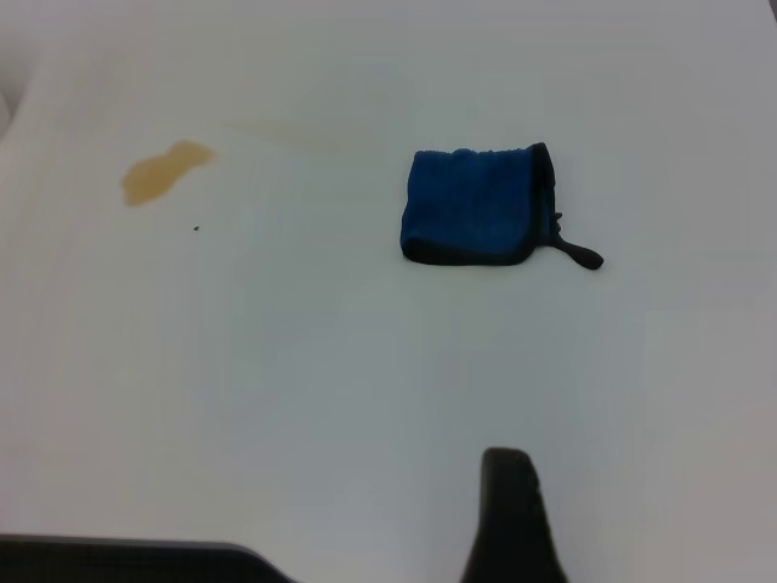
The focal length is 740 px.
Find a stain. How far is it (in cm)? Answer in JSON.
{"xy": [152, 176], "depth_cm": 62.7}
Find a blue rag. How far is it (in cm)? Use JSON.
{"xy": [481, 207], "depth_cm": 58.4}
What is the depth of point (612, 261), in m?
0.565
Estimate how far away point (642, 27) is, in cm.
70.7
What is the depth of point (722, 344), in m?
0.524
